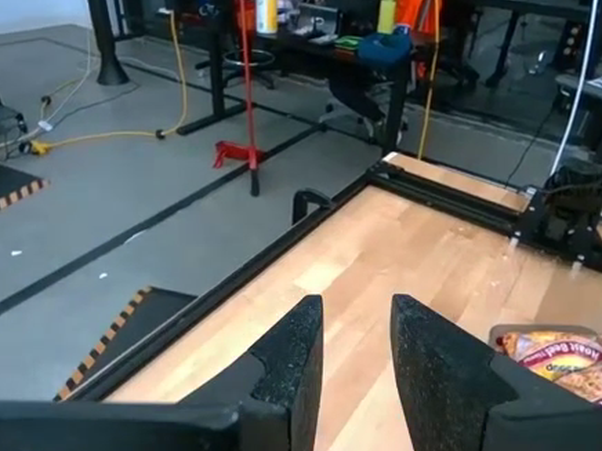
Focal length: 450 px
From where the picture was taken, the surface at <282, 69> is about 12.5 feet away.
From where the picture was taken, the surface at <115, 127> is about 9.9 feet away.
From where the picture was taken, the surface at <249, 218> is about 7.4 feet away.
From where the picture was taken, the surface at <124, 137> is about 9.6 feet away.
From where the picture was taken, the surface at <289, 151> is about 9.4 feet away.
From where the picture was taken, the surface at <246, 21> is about 7.6 feet away.
